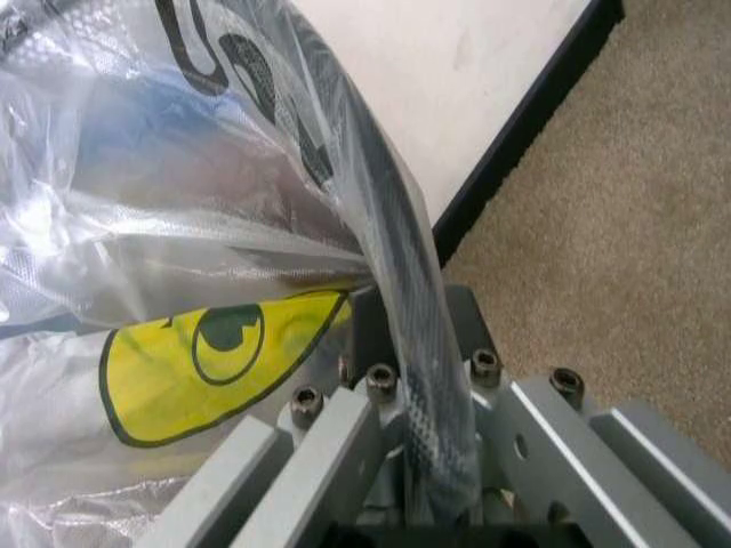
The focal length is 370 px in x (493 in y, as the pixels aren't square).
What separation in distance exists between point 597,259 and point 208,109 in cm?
40.7

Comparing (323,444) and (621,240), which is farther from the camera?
(621,240)

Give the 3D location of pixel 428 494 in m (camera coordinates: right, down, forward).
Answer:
(0.015, 0.037, 0.083)

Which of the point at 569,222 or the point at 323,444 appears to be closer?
the point at 323,444

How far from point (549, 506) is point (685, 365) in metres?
0.353

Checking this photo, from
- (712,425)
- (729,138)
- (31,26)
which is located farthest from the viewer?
(729,138)

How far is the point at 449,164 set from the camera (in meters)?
0.455

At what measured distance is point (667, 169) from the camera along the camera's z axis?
379mm

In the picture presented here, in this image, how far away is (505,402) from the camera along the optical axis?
0.267ft

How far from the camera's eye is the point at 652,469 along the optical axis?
0.218 feet

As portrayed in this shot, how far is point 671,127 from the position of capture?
38.9cm

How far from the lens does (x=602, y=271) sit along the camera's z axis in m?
0.389

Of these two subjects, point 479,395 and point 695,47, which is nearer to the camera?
point 479,395

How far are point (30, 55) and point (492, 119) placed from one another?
0.436 m

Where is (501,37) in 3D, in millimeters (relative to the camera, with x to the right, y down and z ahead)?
(157, -202, 414)

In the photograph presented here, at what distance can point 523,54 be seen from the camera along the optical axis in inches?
17.14

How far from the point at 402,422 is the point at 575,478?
0.035m

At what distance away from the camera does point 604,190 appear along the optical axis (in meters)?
0.414

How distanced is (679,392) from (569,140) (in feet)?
0.813

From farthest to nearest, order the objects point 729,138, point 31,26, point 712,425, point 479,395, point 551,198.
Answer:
1. point 551,198
2. point 729,138
3. point 712,425
4. point 31,26
5. point 479,395

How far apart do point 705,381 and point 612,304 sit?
0.086m

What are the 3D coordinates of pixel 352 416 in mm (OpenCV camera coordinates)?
(-2, 21, 75)

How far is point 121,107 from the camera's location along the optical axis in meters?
0.135
